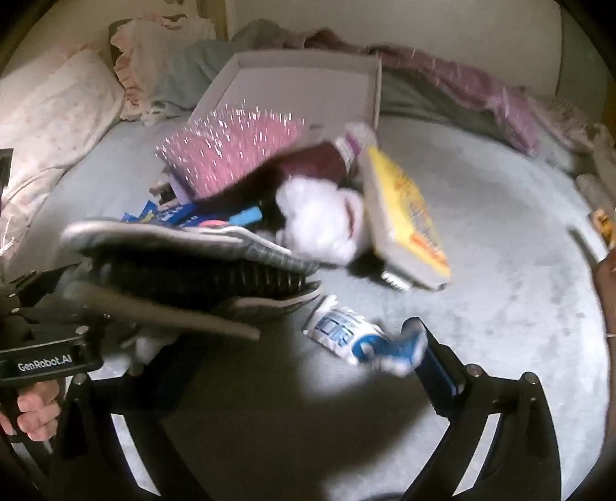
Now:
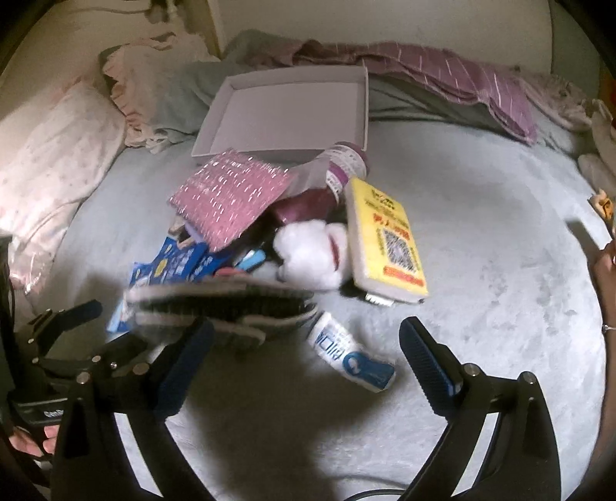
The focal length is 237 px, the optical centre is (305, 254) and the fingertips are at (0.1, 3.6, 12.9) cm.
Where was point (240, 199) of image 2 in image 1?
[242, 142]
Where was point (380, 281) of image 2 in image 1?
[406, 250]
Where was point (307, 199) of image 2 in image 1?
[316, 162]
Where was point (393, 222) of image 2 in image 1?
[413, 195]
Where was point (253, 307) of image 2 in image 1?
[246, 276]
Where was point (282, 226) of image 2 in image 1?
[287, 180]
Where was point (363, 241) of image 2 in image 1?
[386, 203]
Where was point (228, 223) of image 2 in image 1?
[224, 166]
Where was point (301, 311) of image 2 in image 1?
[301, 290]
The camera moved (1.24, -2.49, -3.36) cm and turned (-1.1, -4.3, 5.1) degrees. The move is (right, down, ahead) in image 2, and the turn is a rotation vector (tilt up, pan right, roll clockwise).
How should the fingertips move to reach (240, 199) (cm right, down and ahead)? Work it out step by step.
In image 1: (242, 142)
Lens distortion: too large to triangulate
Depth ≈ 15.6 cm
Right of the camera ≈ -4.5 cm
Down from the camera ≈ -3.7 cm
Offset = (right, down, depth) - fingertips = (-4.5, -3.7, 15.6) - (0.1, 3.6, 12.9) = (-4.6, -7.3, 2.7) cm
Would closing now pinch that exact spot? no
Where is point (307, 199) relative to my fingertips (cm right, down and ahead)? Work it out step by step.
In image 1: (316, 162)
Lens distortion: too large to triangulate
Depth ≈ 19.1 cm
Right of the camera = (x - centre x) · depth / focal length = (307 - 305) · 19.1 / 237 = 0.2 cm
Down from the camera = (y - centre y) · depth / focal length = (199 - 254) · 19.1 / 237 = -4.4 cm
Offset = (right, down, depth) - fingertips = (0.2, -4.4, 19.1) - (0.1, 3.6, 12.9) = (0.1, -8.0, 6.2) cm
Would closing now pinch that exact spot? no
